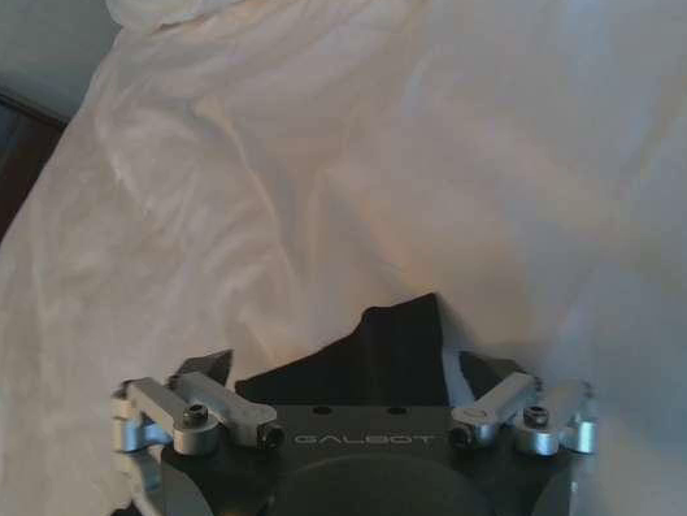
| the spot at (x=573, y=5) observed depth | 9 in |
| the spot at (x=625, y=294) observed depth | 7 in |
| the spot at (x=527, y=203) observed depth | 9 in |
